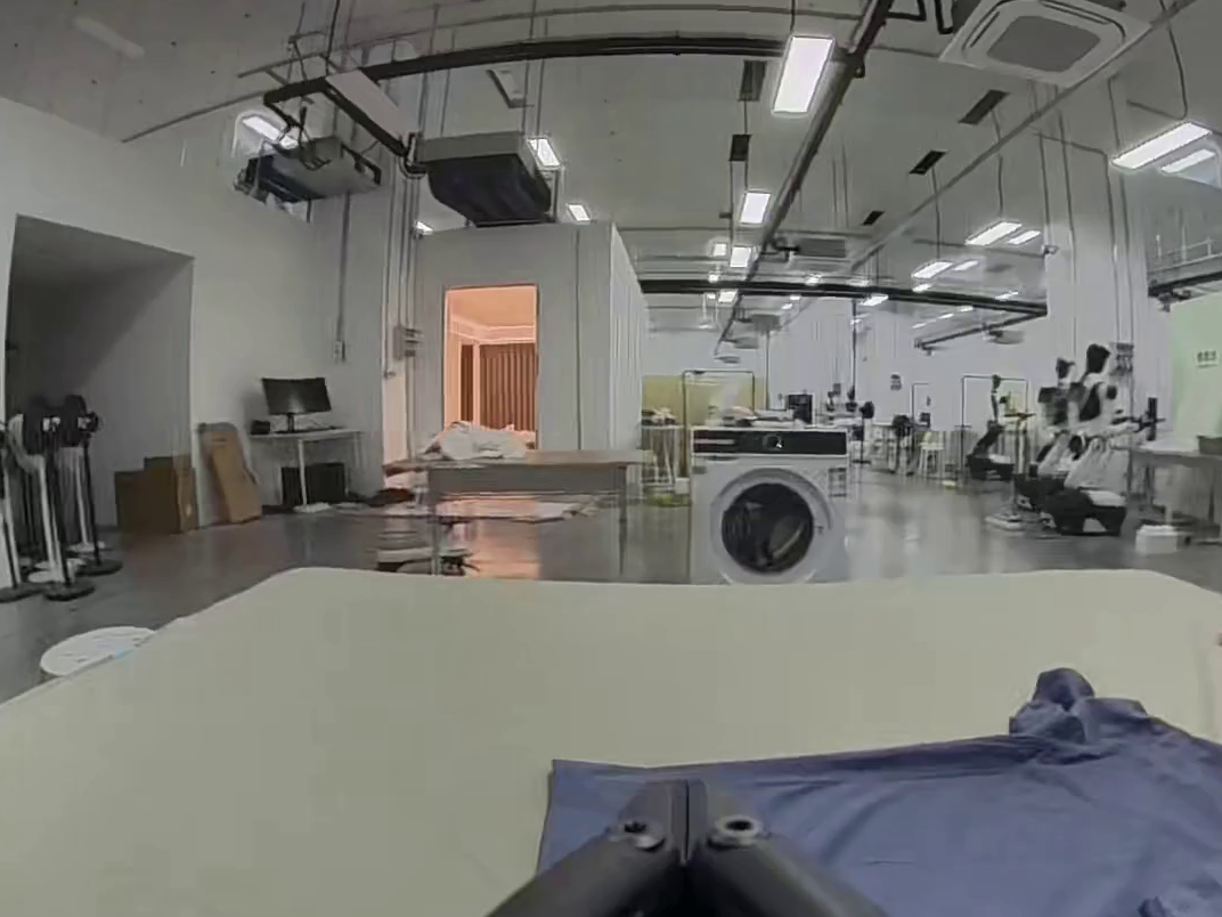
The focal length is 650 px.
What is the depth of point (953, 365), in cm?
864.5
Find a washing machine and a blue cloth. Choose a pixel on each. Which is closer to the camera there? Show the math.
Washing machine: at (767, 488), depth ≈ 242.3 cm
Blue cloth: at (1094, 853), depth ≈ 40.9 cm
Compare the depths: 40.9 < 242.3
Closer to the camera: blue cloth
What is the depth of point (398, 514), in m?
5.611
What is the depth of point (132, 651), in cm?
71.8
